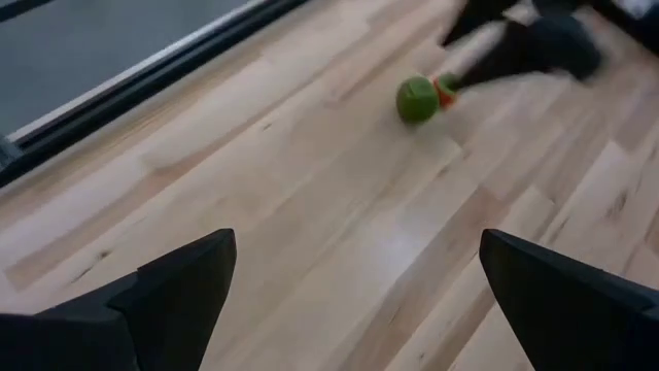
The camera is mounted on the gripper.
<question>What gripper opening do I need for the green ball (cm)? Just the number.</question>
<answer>4.4</answer>
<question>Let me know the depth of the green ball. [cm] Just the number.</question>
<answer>36.3</answer>
